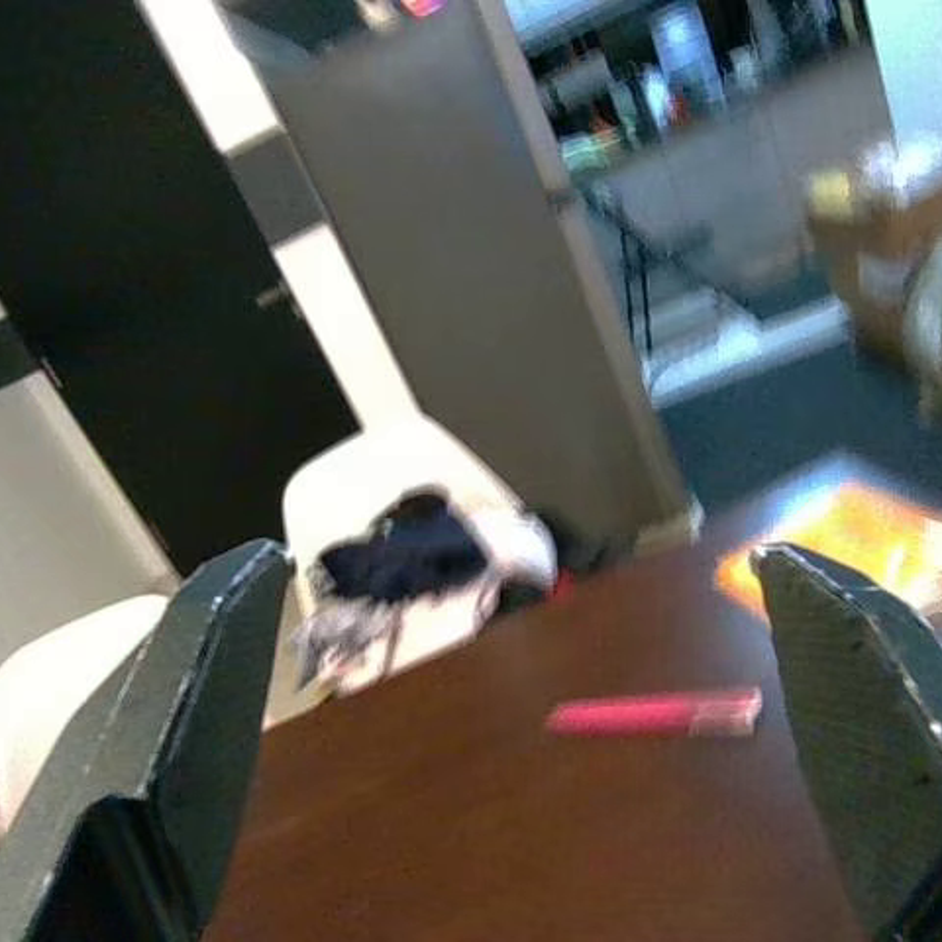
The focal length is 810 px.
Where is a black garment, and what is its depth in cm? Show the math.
Position in the image: (417, 554)
Edges: (349, 598), (459, 523)
Span in the image = sqrt((459 - 349)^2 + (598 - 523)^2) = 133 px
Physical span ≈ 17.6 cm
Distance = focal length * physical span / span in the image = 810 * 17.6 / 133 = 107.2 cm
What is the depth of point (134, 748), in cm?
7.2
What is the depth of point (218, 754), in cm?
8.3
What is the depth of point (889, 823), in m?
0.080
